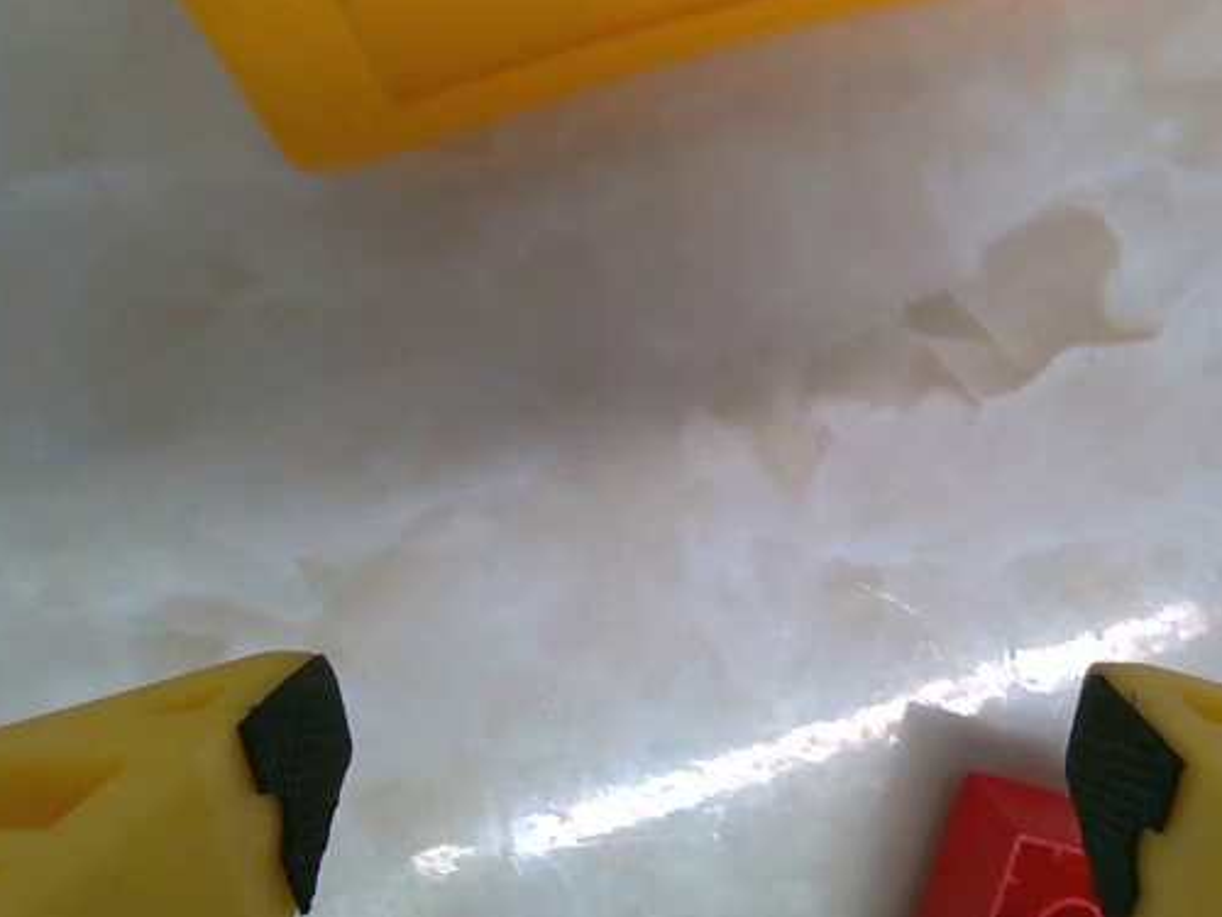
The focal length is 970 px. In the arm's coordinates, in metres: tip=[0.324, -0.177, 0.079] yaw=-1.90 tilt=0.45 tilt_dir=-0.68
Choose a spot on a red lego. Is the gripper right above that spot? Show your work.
Red lego: pixel (1022, 874)
Spot straight below the gripper: (638, 548)
Gap right in the image ≈ 0.059 m
Gap up in the image ≈ -0.050 m
Image right, in the arm's axes = (cos(yaw), sin(yaw)) = (cos(-1.90), sin(-1.90)) = (-0.323, -0.946)
Image up, in the arm's axes = (-sin(yaw), cos(yaw)) = (0.946, -0.323)
Move = gap right × image right + gap up × image up = 0.059 × (-0.323, -0.946) + (-0.050) × (0.946, -0.323) = (-0.066, -0.040) m
Target = tip + move = (0.324, -0.177) + (-0.066, -0.040) = (0.258, -0.217) m
Distance to move = √((-0.066)² + (-0.040)²) = 0.077 m
Lined up (within 0.02 m)? 0.077 ≥ 0.02, so no
